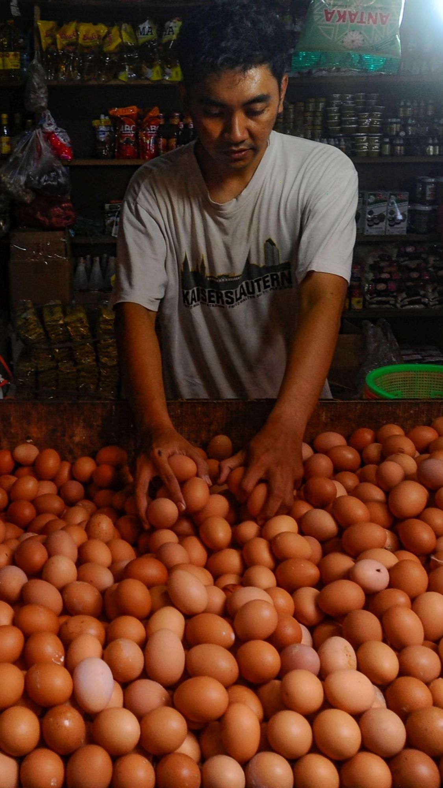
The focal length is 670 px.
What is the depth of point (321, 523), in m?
1.359
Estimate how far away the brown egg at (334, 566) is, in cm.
124.8
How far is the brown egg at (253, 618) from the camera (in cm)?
107.5
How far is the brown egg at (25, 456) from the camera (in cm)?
159.6
